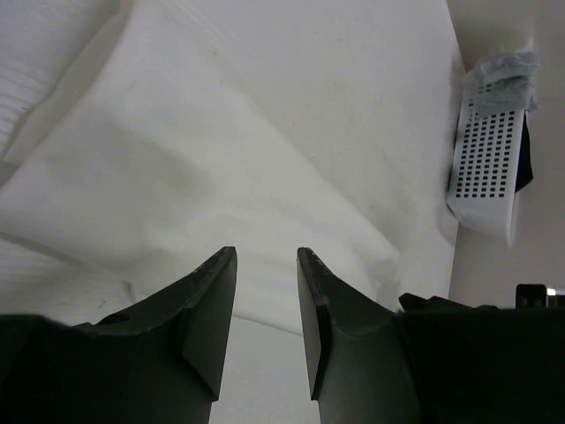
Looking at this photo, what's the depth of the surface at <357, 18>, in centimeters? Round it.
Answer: Measured from the camera, the surface at <357, 18> is 31 cm away.
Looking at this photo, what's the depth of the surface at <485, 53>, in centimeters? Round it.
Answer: Measured from the camera, the surface at <485, 53> is 65 cm away.
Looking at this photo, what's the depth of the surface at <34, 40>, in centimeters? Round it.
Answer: Measured from the camera, the surface at <34, 40> is 12 cm away.
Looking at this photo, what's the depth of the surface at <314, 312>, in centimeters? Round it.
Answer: Measured from the camera, the surface at <314, 312> is 9 cm away.
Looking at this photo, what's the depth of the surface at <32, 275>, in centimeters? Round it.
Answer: Measured from the camera, the surface at <32, 275> is 13 cm away.
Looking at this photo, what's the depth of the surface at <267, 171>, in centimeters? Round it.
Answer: Measured from the camera, the surface at <267, 171> is 23 cm away.
